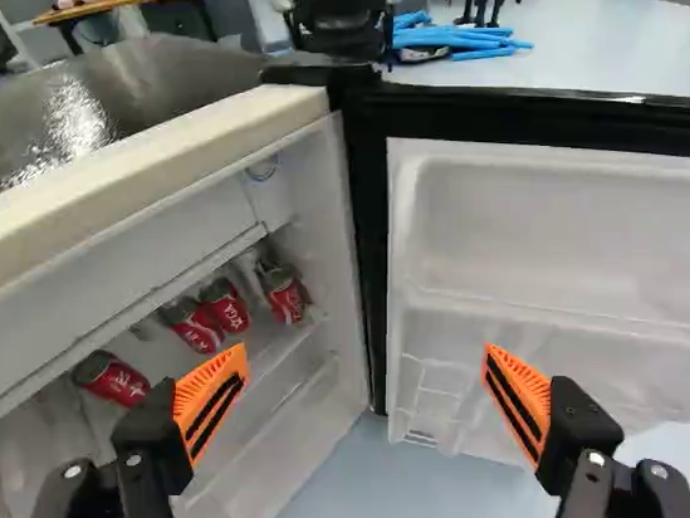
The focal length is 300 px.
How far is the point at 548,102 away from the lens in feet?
0.638

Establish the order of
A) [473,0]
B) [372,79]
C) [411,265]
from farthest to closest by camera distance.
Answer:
[473,0]
[411,265]
[372,79]

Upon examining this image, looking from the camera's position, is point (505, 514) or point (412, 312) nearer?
point (412, 312)

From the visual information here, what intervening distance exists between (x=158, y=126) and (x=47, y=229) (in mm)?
90

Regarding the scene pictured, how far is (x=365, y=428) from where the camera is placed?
748mm

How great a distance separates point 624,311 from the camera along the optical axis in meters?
0.264

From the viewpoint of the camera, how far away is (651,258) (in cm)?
23.9

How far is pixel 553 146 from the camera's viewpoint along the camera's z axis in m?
0.209

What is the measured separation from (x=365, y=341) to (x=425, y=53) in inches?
121.17

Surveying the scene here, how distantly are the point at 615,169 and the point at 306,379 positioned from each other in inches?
25.51

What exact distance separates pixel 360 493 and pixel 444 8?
206.72 inches

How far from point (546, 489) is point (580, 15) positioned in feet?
17.832

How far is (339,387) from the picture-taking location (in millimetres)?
825

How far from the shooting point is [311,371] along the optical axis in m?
0.688

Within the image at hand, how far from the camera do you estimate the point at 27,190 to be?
0.163m

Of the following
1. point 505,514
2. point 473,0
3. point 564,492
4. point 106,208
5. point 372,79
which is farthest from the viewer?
point 473,0

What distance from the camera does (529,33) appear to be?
10.542 feet

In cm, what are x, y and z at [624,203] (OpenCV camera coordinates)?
(21.4, -4.3, 22.0)

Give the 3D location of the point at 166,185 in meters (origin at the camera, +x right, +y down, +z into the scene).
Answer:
(-0.107, -0.043, 0.190)

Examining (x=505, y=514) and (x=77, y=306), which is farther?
(x=505, y=514)

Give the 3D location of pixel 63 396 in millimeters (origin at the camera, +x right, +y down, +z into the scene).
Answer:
(-444, 217, 469)

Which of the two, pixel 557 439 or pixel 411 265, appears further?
pixel 411 265

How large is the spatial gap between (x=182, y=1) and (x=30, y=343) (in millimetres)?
2868
